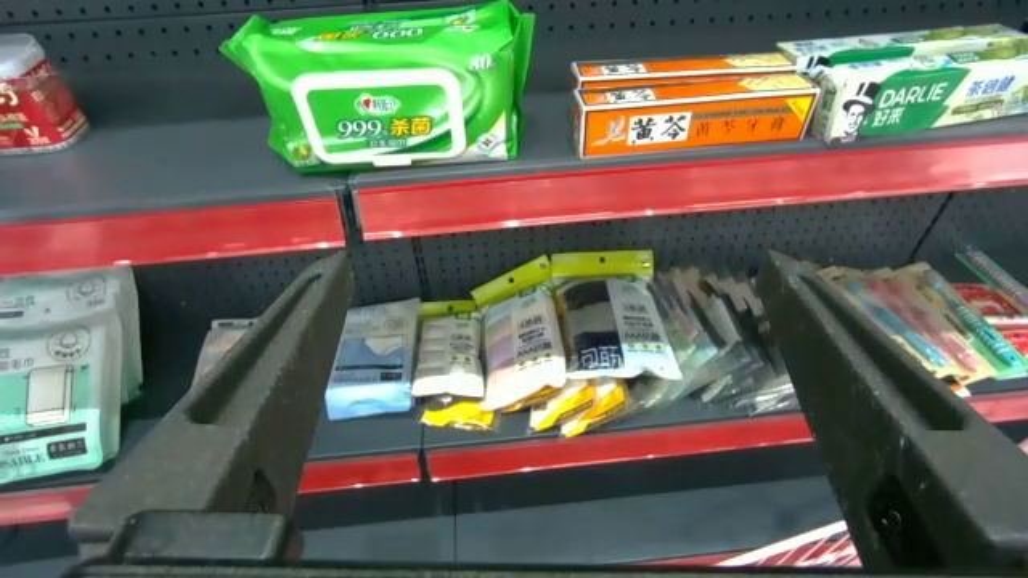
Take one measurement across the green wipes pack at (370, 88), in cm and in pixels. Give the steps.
Real size ≈ 18.3 cm
Opposite edges: (263, 95), (525, 78)
Apparent size = √((525 - 263)² + (95 - 78)²) = 263 px
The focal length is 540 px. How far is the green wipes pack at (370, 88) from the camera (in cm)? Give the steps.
Depth = focal length × real size / apparent size = 540 × 18.3 / 263 = 37.6 cm
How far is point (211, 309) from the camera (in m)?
0.880
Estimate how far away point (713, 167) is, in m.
0.429
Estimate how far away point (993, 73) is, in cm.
44.4
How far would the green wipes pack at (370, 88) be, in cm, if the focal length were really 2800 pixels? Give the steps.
Depth = focal length × real size / apparent size = 2800 × 18.3 / 263 = 194.8 cm
